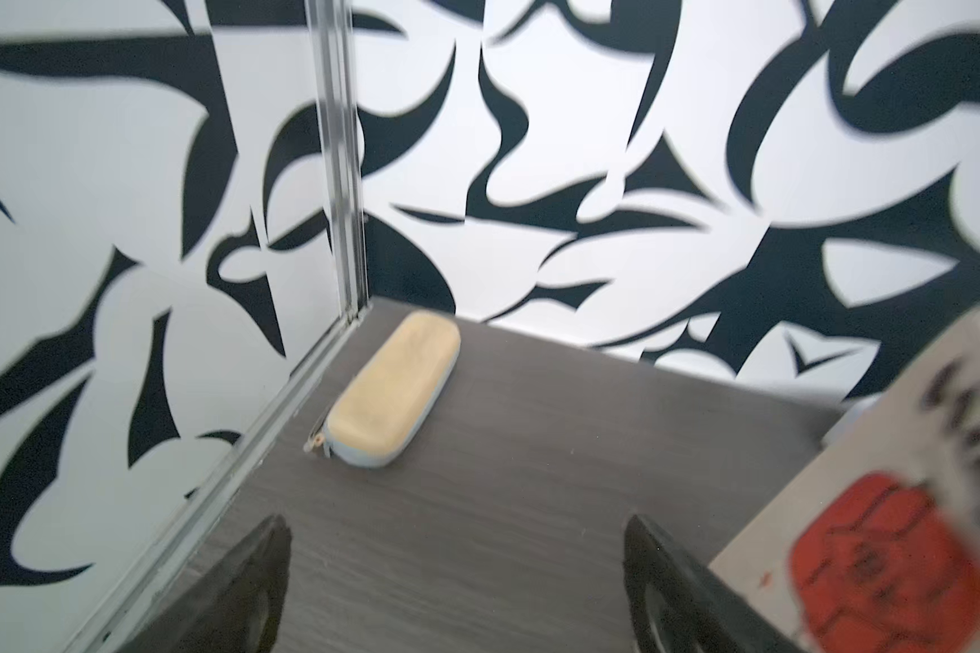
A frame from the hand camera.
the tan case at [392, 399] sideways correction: Left by 0.05 m.
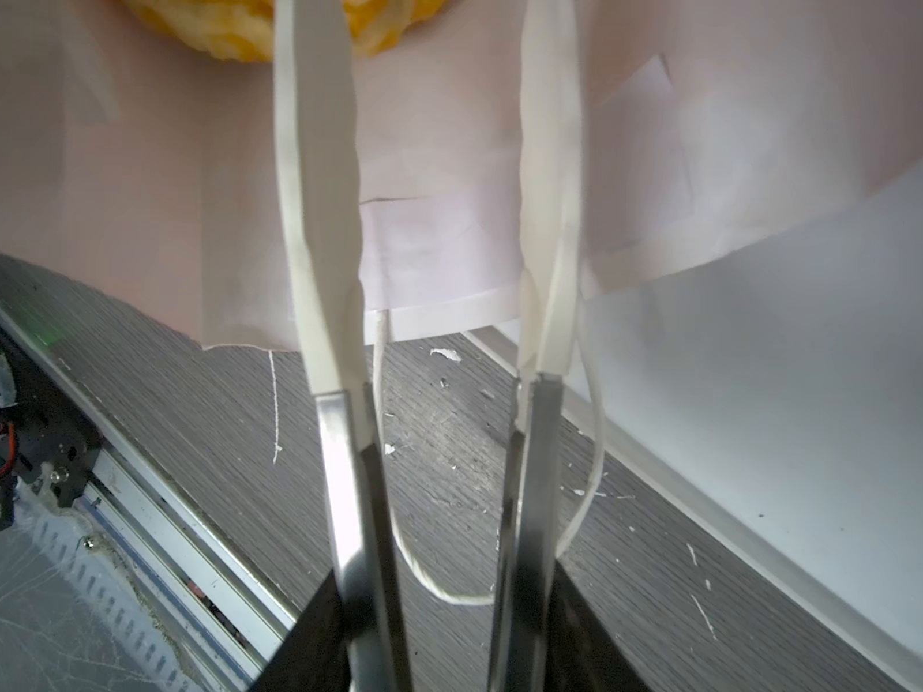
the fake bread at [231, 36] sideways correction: Left by 0.06 m.
